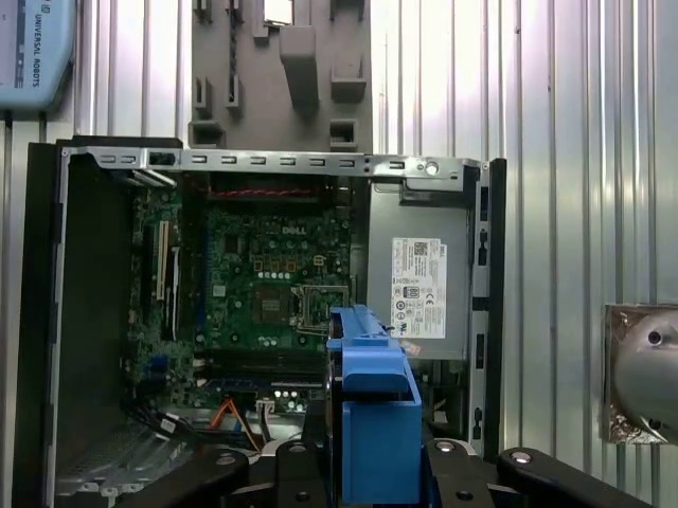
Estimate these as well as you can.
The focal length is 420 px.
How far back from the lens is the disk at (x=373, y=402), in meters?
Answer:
Maybe 0.114 m.
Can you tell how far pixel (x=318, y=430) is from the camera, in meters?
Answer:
The camera is 0.132 m from pixel (x=318, y=430).
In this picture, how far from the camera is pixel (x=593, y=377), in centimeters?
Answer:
Around 49.0 cm.
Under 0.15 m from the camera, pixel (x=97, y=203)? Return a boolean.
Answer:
False
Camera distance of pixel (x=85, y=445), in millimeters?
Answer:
Estimated at 364 mm.
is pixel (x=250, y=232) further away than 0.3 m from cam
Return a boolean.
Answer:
True
